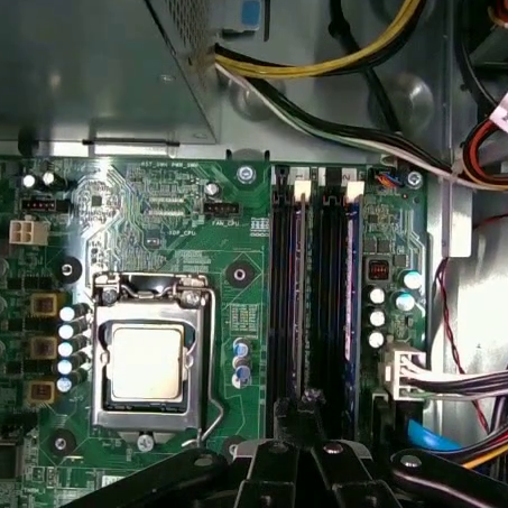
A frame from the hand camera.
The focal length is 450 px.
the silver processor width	3.1 centimeters
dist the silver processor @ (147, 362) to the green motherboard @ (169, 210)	6.5 centimeters
